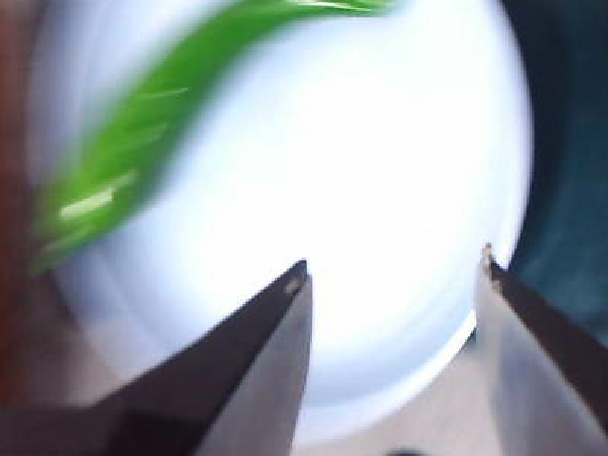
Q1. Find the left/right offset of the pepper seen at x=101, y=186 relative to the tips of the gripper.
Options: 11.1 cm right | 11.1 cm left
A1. 11.1 cm left

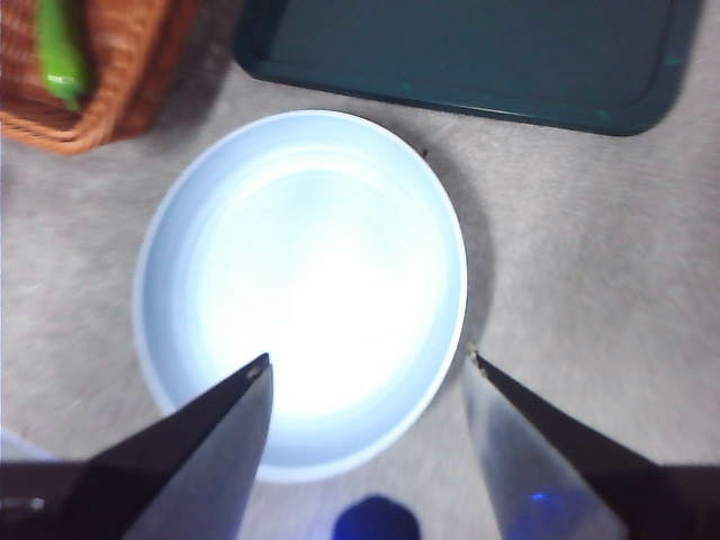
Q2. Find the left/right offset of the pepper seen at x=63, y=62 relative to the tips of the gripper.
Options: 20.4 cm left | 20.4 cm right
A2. 20.4 cm left

